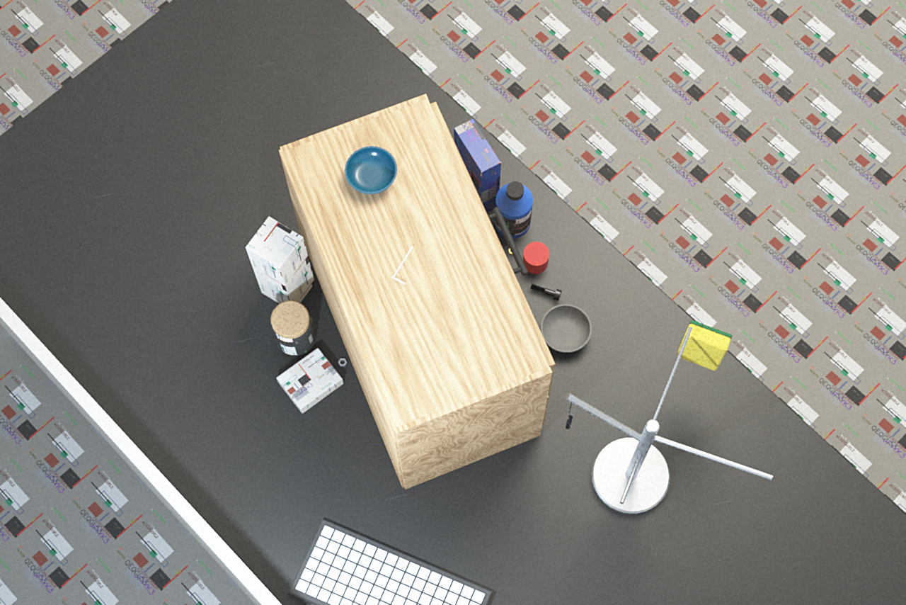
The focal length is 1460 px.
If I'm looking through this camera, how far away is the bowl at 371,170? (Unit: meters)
2.23m
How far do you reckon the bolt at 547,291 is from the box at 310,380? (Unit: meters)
0.44m
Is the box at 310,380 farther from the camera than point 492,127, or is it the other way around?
point 492,127
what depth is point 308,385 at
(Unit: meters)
2.45m
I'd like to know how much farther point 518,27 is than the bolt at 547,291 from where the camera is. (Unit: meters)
1.00m
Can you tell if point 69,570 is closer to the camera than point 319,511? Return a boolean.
false
